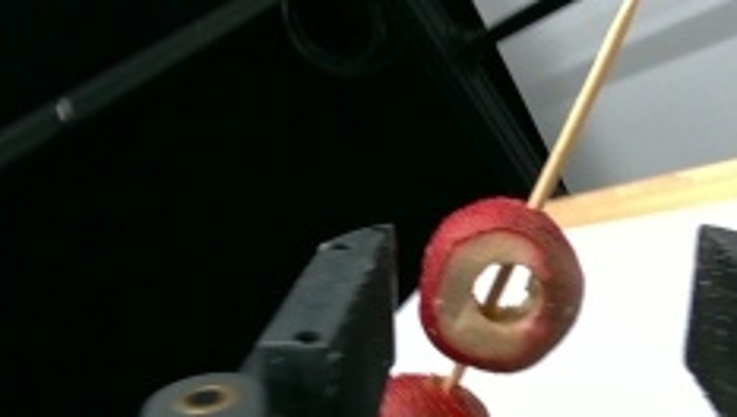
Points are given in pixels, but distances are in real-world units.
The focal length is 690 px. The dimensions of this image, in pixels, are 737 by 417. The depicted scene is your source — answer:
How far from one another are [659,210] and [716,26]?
3.819 feet

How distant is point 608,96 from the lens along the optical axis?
173.1cm

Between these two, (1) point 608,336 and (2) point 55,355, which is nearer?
(1) point 608,336

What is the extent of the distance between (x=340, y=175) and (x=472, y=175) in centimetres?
36.4

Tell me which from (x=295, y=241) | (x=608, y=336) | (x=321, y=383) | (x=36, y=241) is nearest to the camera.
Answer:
(x=321, y=383)

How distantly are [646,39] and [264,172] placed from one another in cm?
93.7

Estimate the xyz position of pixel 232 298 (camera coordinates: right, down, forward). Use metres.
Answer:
(-0.269, 0.186, 1.455)

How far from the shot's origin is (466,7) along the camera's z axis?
165.1 cm

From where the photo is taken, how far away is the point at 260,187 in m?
1.508

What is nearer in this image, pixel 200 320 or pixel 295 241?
pixel 200 320

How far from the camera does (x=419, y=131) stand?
170.5cm

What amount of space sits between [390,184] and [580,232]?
1.134 m

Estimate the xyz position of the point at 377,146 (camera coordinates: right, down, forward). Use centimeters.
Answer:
(3.0, -14.4, 165.1)

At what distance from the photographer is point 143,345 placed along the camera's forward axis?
1369mm

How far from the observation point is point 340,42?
1638mm

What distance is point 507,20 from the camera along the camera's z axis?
1.472 m

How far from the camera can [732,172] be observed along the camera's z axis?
47.6 centimetres

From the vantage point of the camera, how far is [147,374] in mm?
1363

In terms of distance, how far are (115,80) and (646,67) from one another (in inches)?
45.85

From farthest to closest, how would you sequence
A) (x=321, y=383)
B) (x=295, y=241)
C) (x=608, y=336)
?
(x=295, y=241), (x=608, y=336), (x=321, y=383)

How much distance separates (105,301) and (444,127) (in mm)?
860

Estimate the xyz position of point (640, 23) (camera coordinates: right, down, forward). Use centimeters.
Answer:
(64.2, -43.9, 156.0)

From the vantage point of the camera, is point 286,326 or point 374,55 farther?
point 374,55
